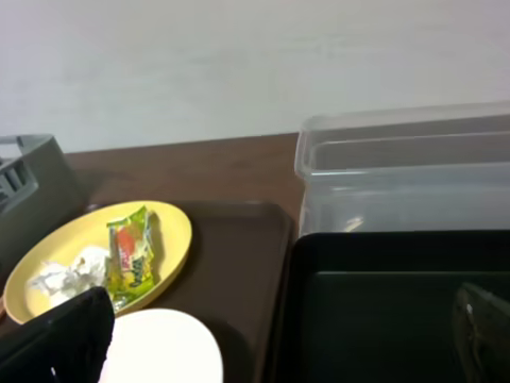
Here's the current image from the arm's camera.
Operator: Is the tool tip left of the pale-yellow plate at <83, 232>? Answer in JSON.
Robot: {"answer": false}
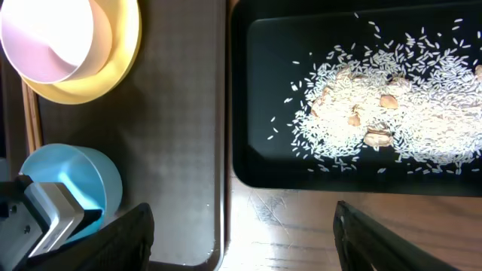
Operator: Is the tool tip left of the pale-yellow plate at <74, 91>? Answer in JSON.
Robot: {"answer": false}
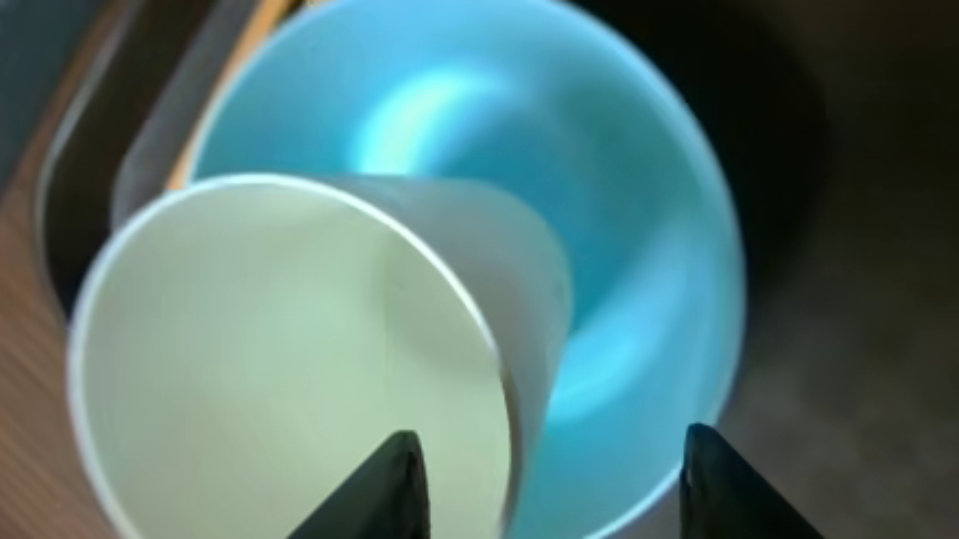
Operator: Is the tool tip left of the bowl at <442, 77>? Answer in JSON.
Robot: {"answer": false}
